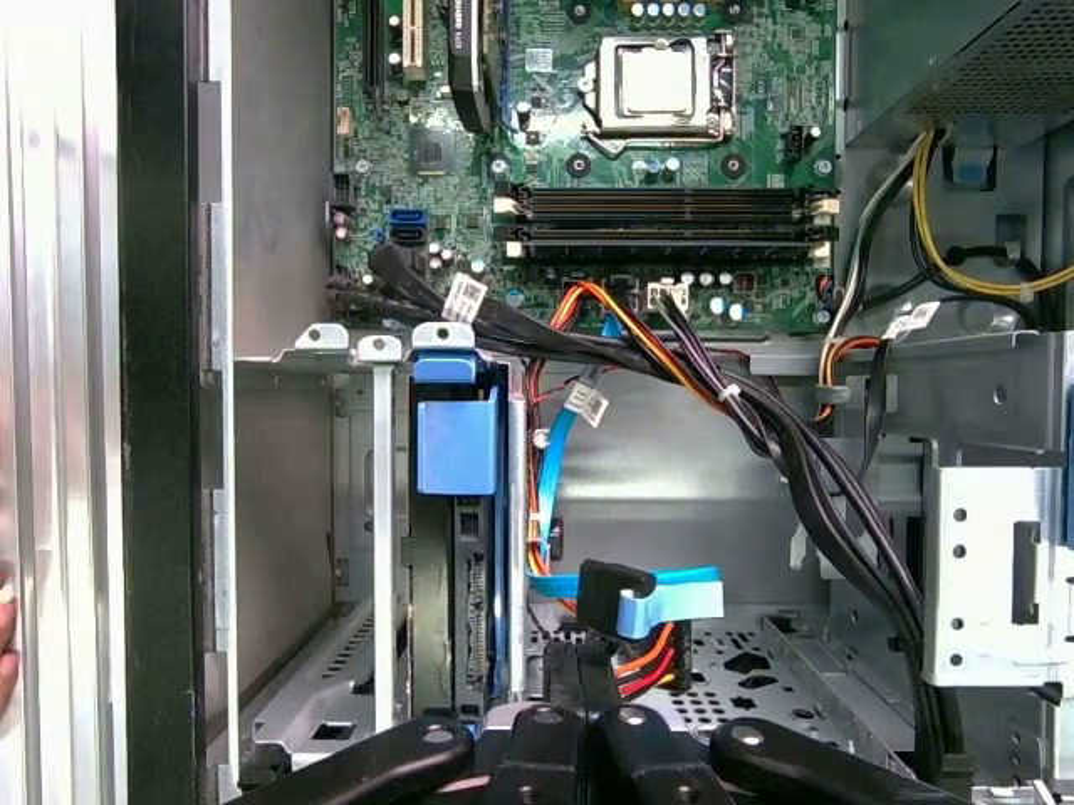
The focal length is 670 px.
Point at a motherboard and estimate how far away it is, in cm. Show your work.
Pixel: (640, 150)
Edge pixels: (334, 168), (834, 168)
Size in the image = 834 - 334 = 500 px
Actual size ≈ 24.1 cm
Depth = focal length · actual size / size in the image = 670 · 24.1 / 500 = 32.3 cm
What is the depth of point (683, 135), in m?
0.317
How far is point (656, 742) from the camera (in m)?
0.099
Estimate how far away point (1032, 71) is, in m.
0.250
